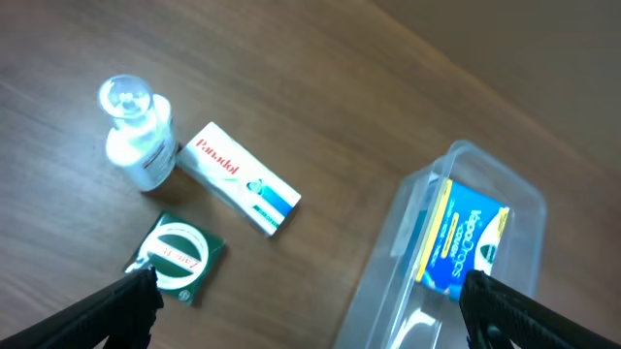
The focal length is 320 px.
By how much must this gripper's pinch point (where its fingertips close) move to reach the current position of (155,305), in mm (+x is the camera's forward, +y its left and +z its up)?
(1, 47, -6)

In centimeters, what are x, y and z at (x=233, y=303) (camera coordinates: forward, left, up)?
(30.1, 7.5, -12.4)

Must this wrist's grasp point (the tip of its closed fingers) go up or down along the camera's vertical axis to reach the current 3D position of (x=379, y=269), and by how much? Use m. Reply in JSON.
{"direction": "down", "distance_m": 0.064}

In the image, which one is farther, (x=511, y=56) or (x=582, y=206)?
(x=582, y=206)

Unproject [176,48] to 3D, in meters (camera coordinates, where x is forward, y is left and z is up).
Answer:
(0.353, 0.153, 0.143)

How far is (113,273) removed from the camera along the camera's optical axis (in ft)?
0.91

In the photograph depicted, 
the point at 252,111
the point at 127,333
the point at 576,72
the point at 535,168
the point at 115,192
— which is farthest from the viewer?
the point at 535,168

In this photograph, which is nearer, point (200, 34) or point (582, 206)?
point (200, 34)

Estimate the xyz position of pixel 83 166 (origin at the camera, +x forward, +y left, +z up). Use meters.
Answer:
(0.292, 0.213, 0.008)

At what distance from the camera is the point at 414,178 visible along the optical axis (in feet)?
1.22

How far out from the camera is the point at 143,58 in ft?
1.11

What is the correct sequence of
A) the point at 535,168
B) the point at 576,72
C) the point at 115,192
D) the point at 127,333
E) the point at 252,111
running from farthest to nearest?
the point at 535,168 → the point at 576,72 → the point at 252,111 → the point at 115,192 → the point at 127,333

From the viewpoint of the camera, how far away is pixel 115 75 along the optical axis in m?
0.32

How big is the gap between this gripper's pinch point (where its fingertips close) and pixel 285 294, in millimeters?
241

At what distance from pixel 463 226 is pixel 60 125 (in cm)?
40.2

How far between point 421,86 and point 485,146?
13.3cm

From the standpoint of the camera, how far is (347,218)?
0.36m

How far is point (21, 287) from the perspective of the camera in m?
0.25

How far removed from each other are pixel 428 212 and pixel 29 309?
347 millimetres

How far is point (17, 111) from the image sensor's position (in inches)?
11.26

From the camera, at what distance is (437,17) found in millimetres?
447

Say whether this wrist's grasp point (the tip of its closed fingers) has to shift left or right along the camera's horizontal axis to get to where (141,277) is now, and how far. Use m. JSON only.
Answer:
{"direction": "left", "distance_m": 0.047}

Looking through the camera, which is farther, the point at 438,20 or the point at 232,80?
the point at 438,20

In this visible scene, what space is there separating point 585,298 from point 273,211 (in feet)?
1.57

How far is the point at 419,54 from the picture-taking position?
1.563 feet

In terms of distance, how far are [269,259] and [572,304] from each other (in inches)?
17.31

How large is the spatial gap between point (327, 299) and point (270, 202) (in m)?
0.12
